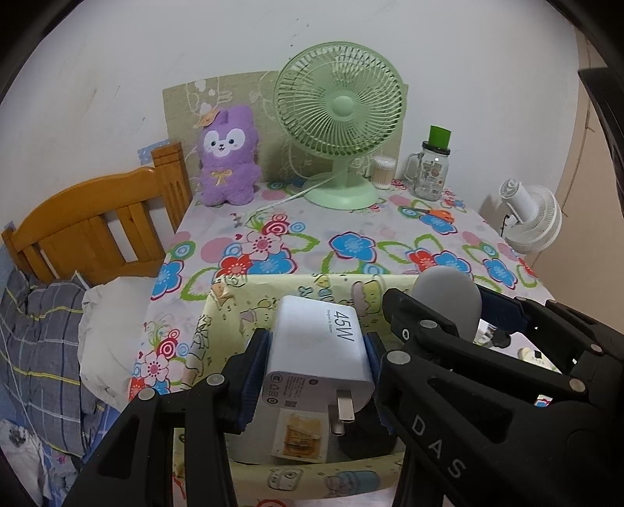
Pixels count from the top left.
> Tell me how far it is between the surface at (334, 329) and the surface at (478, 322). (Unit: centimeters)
8.3
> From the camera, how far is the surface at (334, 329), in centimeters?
11.4
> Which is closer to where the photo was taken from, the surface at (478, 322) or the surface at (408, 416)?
surface at (408, 416)
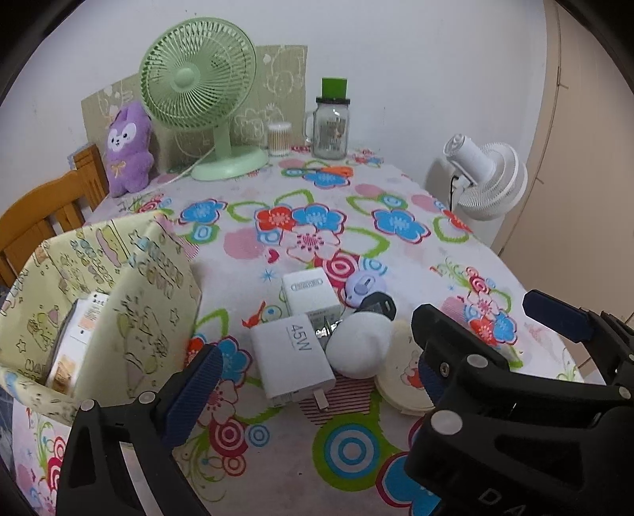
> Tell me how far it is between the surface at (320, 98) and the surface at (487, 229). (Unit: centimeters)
106.7
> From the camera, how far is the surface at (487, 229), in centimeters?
101.6
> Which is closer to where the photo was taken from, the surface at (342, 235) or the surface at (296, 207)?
surface at (342, 235)
